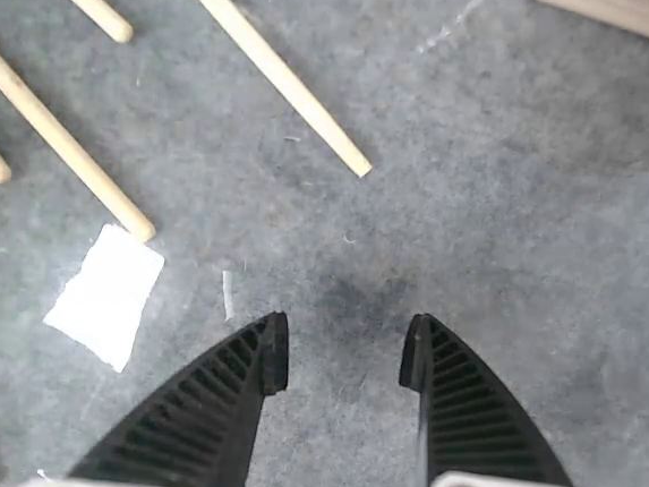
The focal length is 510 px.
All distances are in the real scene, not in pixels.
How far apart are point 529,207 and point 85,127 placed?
122 millimetres

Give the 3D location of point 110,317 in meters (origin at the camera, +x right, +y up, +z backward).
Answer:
(-0.062, -0.022, -0.149)

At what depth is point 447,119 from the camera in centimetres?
13.6

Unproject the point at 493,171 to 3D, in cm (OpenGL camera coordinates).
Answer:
(4.5, 1.9, -13.8)

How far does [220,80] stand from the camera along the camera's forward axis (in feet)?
0.447

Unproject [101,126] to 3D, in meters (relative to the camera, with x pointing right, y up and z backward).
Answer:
(-0.061, 0.032, -0.139)

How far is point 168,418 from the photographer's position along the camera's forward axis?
0.290 feet

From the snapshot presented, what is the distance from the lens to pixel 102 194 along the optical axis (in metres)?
0.140

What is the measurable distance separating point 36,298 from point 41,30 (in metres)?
0.074

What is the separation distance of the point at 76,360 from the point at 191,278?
0.044 metres

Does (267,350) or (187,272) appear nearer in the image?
(267,350)

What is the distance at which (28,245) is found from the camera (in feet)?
0.478

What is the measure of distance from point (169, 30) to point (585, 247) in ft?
0.409

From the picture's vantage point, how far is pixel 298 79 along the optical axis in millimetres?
135

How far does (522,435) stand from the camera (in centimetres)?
8.6

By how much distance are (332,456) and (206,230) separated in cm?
7.7

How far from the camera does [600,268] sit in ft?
0.464

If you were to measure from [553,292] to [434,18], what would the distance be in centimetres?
8.0

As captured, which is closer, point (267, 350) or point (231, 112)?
point (267, 350)

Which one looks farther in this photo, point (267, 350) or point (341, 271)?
point (341, 271)

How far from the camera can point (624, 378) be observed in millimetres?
147
